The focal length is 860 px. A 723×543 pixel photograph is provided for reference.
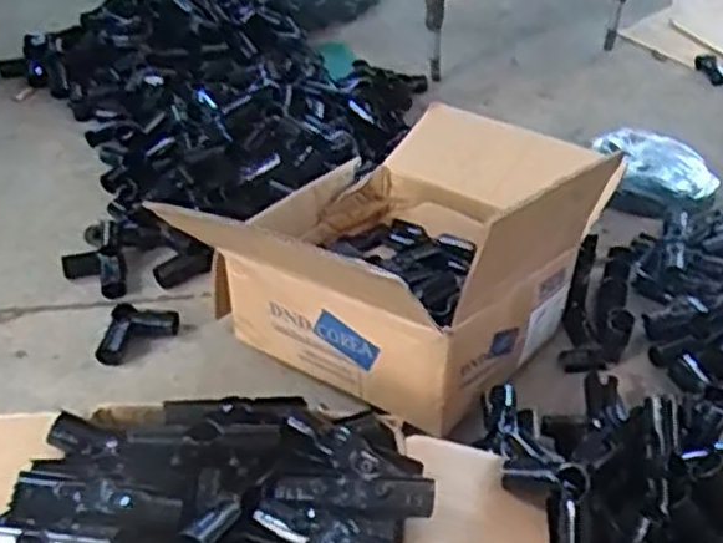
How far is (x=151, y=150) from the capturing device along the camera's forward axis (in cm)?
131.6

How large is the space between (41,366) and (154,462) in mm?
387

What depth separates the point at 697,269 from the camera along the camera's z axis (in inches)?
44.64

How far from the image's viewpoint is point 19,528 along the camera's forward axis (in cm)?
68.7

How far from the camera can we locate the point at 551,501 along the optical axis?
757 mm

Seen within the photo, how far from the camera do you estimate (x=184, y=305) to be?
3.738ft

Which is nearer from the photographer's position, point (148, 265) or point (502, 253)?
point (502, 253)

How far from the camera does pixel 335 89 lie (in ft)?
4.617

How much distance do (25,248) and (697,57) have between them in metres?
1.236

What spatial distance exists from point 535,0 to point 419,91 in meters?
0.335

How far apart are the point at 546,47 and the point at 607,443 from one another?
1.030 m

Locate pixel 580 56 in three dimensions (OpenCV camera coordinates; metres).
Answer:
(0.428, -0.420, 1.652)

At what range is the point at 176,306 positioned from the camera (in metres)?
1.131

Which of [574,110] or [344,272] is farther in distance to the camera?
[574,110]

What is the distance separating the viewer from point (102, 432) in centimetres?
80.7

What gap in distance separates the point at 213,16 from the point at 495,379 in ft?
3.196

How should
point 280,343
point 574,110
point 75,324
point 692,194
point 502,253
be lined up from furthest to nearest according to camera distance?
point 574,110, point 692,194, point 75,324, point 280,343, point 502,253

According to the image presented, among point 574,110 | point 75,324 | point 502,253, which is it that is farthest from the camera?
point 574,110

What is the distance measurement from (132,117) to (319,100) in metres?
0.317

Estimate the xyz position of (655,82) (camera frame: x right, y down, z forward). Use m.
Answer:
(0.550, -0.354, 1.578)

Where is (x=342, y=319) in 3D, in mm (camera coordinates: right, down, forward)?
(-19, 51, 906)

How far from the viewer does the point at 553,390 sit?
1.008m

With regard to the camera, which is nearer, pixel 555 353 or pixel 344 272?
pixel 344 272
